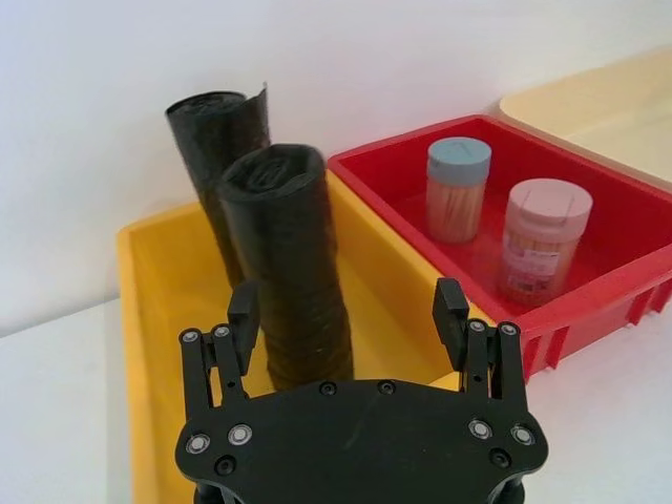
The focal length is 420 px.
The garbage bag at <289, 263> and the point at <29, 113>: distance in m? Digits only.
0.243
